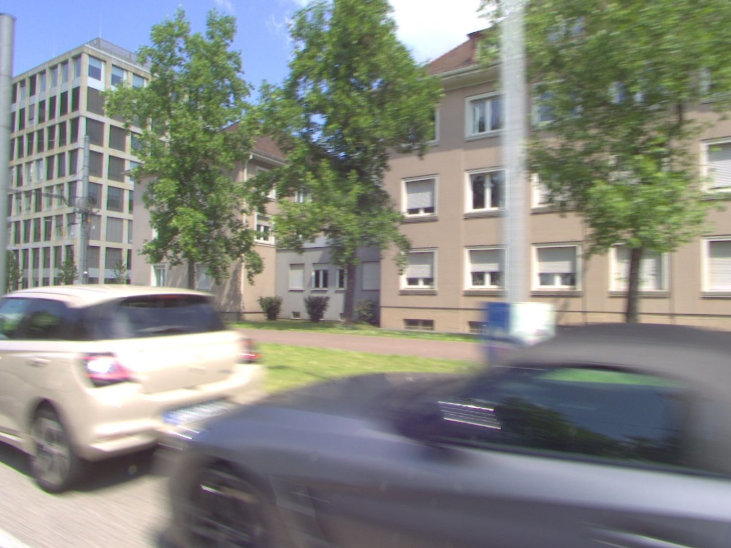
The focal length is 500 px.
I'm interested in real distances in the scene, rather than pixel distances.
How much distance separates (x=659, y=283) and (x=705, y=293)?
159cm

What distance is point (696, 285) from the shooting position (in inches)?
729

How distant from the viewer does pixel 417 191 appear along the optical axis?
2583 cm

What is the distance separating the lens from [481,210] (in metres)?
23.8

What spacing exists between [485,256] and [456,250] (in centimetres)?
143

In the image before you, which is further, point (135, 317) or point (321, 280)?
point (321, 280)

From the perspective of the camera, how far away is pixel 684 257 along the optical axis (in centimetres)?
1879

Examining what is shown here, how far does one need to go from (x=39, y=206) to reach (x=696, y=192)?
74.7 m

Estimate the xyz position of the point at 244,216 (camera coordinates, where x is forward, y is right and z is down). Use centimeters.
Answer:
(3101, -741, -343)

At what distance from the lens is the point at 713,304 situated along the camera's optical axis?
18197 mm

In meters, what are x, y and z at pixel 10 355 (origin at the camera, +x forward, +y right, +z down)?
(4.21, -2.91, 0.64)

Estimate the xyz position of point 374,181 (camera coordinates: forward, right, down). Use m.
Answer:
(21.48, 0.40, -3.83)

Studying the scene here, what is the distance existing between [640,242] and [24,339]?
43.4ft

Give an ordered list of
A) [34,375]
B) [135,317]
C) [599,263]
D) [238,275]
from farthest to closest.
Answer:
[238,275]
[599,263]
[135,317]
[34,375]

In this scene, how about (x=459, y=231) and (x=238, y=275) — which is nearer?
(x=459, y=231)

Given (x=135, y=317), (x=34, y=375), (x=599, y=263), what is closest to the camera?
(x=34, y=375)

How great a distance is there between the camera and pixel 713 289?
60.2 feet

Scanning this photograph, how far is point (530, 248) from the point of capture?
22.2 meters

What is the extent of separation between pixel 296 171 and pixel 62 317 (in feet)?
55.2

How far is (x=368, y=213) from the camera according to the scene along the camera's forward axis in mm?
20762

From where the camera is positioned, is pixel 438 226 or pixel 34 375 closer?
pixel 34 375

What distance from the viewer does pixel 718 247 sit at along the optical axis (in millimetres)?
18380

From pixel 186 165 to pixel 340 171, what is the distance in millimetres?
10308
